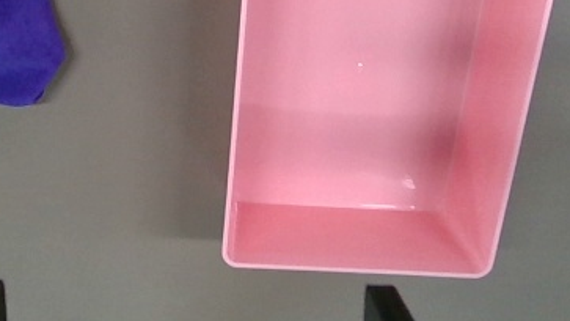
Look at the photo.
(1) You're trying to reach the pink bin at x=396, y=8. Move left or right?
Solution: right
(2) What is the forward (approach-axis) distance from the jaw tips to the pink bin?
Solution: 0.409 m
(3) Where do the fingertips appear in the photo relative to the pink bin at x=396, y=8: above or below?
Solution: below
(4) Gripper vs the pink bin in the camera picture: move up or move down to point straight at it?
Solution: up
